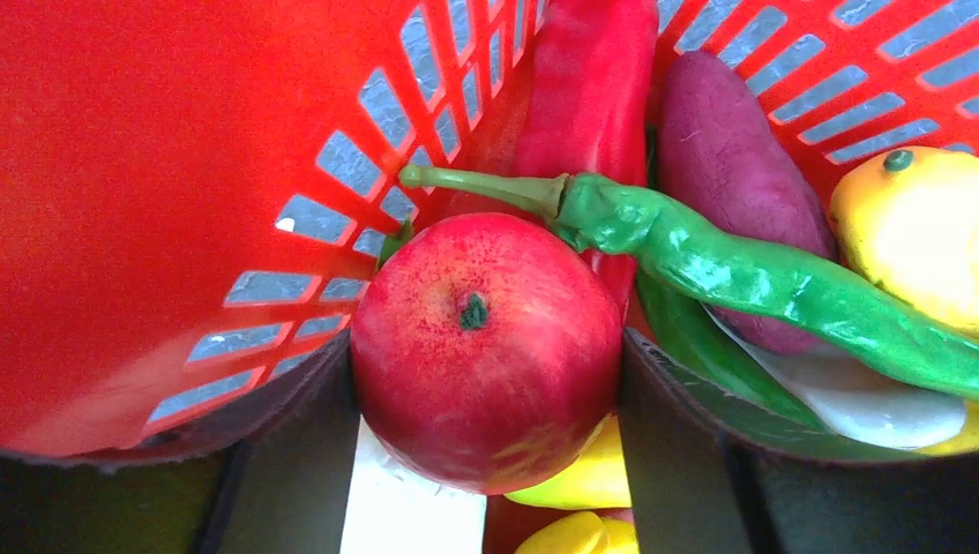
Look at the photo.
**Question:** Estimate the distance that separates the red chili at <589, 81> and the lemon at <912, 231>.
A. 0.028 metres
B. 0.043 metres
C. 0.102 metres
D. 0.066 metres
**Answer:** C. 0.102 metres

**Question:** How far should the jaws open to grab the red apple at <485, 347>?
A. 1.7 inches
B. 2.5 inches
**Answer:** B. 2.5 inches

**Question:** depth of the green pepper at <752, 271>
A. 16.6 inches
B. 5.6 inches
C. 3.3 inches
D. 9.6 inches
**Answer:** B. 5.6 inches

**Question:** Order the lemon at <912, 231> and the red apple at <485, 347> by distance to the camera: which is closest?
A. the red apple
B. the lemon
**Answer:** A. the red apple

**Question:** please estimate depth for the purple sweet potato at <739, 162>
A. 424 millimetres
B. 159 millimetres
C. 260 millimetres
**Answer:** B. 159 millimetres

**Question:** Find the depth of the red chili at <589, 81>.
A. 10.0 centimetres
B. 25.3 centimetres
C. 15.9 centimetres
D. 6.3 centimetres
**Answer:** C. 15.9 centimetres

